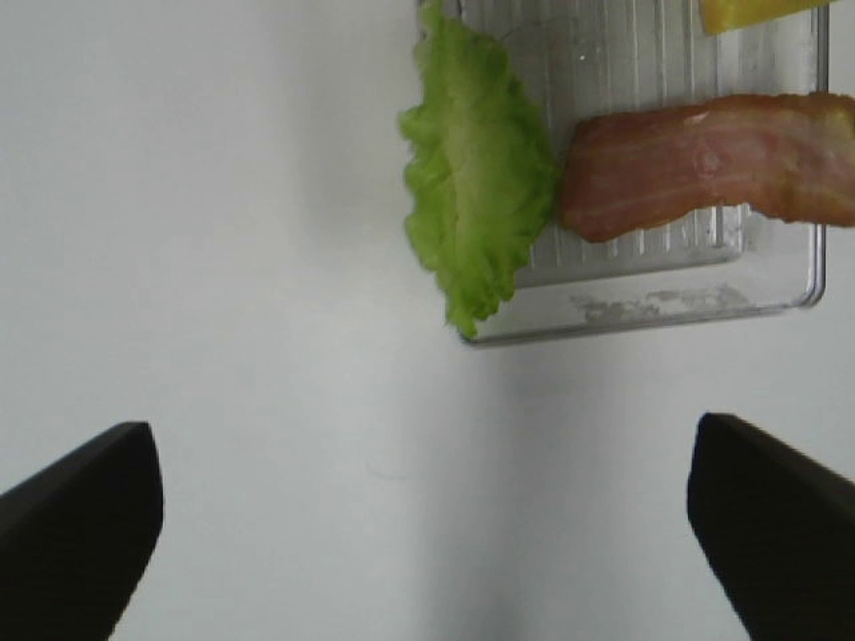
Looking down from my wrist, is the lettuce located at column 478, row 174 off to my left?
no

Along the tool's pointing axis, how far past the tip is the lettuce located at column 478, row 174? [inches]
approximately 5.7 in

